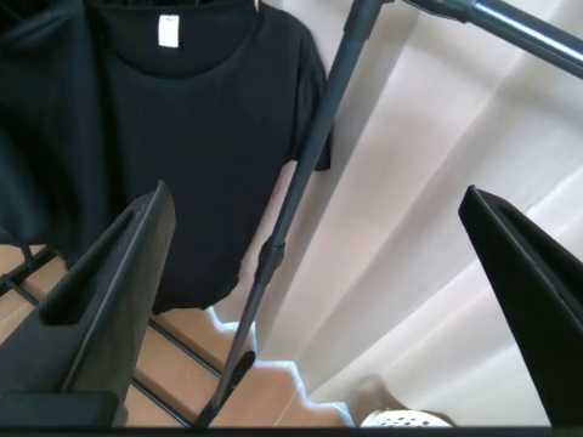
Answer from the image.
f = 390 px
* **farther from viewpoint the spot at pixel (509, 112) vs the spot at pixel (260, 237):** The spot at pixel (260, 237).
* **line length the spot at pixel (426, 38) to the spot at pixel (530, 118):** 158mm.
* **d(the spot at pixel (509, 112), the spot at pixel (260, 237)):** 563mm.
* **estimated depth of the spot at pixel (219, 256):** 849mm.
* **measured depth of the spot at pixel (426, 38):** 451mm.
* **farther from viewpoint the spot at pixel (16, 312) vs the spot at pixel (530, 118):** The spot at pixel (16, 312).
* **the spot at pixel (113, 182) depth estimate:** 528mm.
